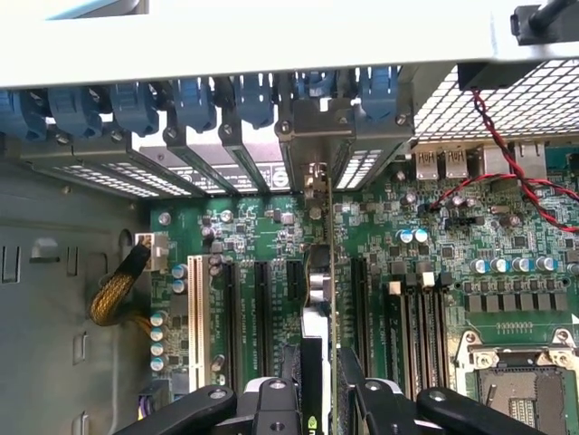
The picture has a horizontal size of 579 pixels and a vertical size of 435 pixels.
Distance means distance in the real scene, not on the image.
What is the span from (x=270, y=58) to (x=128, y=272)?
13.0 cm

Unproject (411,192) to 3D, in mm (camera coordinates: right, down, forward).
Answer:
(78, -19, 227)

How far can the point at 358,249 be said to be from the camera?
0.751 ft

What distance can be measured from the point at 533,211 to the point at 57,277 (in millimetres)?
271

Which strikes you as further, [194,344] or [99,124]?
[194,344]

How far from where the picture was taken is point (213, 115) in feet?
0.396

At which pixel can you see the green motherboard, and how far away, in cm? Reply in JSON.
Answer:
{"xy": [433, 227], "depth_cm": 22.8}

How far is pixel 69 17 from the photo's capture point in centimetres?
23.8

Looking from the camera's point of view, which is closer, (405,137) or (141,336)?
(405,137)

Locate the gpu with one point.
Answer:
(318,280)

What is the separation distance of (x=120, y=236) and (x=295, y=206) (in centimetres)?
10.9

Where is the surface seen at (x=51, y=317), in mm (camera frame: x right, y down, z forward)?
(-103, 42, 153)

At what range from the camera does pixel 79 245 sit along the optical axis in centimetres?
17.5

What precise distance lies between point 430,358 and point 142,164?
0.197 meters

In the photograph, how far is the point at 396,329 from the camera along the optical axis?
22.1 centimetres

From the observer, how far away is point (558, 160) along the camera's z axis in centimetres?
22.1

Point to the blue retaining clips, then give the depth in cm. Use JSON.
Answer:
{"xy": [194, 99], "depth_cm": 11.3}

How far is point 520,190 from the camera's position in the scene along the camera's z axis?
0.227m

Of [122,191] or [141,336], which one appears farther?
[141,336]

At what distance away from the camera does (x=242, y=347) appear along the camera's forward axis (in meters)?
0.226
